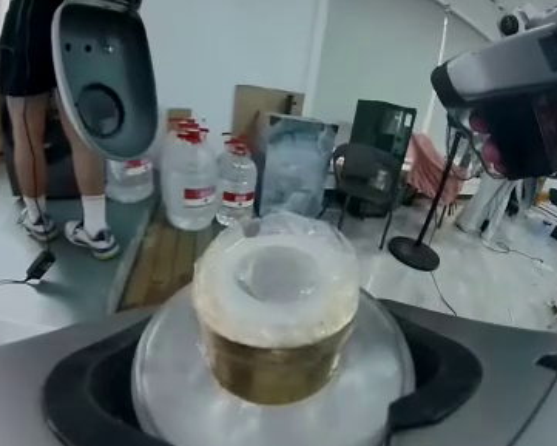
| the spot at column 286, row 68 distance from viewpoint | 1.684 metres |
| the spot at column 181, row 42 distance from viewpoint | 1.367 metres |
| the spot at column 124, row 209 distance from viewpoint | 1.115 metres |
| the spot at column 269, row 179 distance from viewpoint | 1.604 metres |
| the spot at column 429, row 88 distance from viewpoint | 2.238 metres |
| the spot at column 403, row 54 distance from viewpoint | 1.937 metres |
